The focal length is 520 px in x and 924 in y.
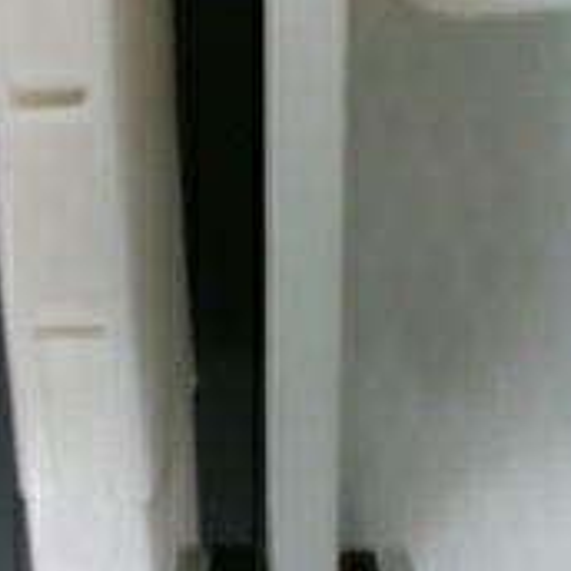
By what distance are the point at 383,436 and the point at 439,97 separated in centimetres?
3.0

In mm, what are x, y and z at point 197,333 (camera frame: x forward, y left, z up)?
(108, 18, -6)

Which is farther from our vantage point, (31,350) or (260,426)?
(260,426)

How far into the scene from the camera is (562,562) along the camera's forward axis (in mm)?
85

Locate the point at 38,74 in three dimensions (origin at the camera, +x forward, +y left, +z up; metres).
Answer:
(0.073, 0.035, 0.017)

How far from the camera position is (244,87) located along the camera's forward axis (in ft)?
0.33

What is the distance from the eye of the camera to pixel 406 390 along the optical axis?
0.273ft

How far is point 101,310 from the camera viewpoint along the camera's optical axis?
0.08 m

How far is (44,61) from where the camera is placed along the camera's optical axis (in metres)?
0.07

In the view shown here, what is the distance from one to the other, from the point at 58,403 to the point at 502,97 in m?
0.07

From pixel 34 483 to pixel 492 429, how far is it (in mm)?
72

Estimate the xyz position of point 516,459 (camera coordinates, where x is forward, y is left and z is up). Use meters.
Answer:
(0.083, -0.036, -0.015)

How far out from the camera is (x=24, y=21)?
0.238ft

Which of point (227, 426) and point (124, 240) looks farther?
point (227, 426)

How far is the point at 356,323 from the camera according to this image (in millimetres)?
82

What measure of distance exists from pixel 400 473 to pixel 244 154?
0.145ft

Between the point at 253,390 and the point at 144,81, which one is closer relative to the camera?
the point at 144,81

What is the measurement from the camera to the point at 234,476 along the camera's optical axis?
0.11m

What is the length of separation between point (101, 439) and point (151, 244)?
19 mm

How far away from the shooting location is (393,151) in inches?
3.11

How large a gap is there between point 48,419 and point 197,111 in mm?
42
